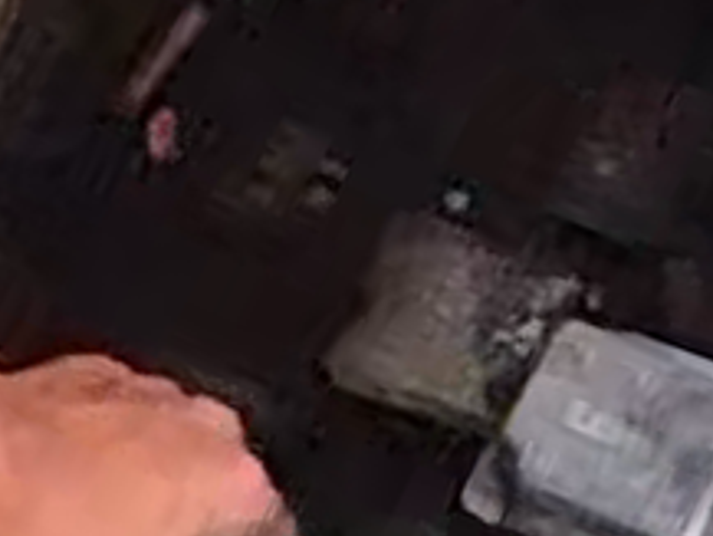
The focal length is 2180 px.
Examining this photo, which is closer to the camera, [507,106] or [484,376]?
[484,376]

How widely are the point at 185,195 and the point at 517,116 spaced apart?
9.34 inches

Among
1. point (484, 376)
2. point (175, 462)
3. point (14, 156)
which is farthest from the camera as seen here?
point (14, 156)

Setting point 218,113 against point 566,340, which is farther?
point 218,113

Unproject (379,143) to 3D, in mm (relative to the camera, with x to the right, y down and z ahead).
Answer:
(16, -88, 1537)

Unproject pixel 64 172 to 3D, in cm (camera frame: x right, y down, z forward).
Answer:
(-20.0, -6.6, 151.5)

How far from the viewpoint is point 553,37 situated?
153.8 cm

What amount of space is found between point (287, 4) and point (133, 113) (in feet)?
0.45

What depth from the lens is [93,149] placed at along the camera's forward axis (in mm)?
1524

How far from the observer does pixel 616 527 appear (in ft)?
2.09

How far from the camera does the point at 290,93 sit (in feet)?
5.07

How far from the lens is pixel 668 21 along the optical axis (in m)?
1.51

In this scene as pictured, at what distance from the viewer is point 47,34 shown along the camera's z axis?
1.52 meters

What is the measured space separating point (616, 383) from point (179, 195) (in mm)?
903

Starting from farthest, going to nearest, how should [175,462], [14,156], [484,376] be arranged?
[14,156]
[484,376]
[175,462]

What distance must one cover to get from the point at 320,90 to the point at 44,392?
3.051 ft

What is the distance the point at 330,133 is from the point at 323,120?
12 mm

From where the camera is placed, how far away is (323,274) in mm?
1513

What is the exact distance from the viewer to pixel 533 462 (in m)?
0.64

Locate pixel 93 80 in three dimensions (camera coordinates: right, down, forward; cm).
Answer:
(-18.2, -13.0, 153.1)

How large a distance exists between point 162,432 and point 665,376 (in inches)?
5.94

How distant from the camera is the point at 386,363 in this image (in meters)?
1.19

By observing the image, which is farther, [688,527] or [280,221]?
[280,221]
